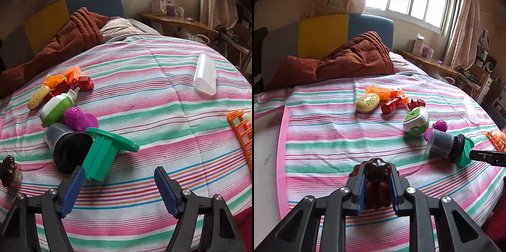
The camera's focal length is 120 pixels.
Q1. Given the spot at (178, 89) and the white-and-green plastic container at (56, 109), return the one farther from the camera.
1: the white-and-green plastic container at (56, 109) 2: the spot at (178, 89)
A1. 2: the spot at (178, 89)

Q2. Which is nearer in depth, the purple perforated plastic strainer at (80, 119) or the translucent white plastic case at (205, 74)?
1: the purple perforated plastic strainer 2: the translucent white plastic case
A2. 1: the purple perforated plastic strainer

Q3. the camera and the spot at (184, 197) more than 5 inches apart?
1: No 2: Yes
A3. 1: No

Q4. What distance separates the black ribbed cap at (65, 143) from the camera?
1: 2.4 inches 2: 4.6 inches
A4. 2: 4.6 inches

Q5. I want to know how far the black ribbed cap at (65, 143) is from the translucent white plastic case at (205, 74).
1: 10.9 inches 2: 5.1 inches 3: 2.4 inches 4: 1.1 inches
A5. 1: 10.9 inches

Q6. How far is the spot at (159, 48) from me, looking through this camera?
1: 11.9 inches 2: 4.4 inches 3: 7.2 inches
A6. 1: 11.9 inches

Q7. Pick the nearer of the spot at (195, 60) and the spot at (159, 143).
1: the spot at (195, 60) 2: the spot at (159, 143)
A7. 2: the spot at (159, 143)

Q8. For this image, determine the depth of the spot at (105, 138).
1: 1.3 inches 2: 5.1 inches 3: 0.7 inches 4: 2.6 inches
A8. 2: 5.1 inches

